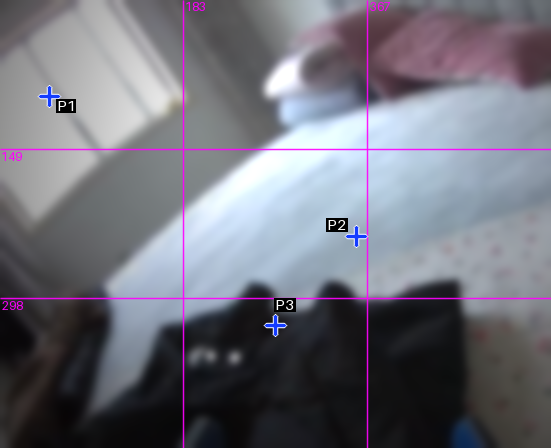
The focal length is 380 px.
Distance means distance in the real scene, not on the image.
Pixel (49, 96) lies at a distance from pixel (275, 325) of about 261 centimeters.
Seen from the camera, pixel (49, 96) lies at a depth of 222 centimeters.
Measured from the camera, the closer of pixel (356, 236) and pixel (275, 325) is pixel (275, 325).
